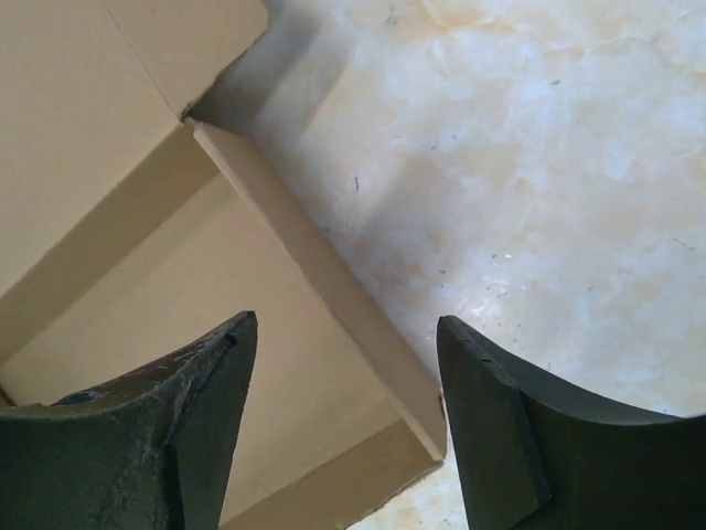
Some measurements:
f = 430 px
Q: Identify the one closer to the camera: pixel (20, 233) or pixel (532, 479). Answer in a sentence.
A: Pixel (532, 479) is the nearer one.
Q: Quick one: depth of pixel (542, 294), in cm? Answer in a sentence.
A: Pixel (542, 294) sits about 23cm away.
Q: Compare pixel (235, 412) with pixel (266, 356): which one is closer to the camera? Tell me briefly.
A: pixel (235, 412)
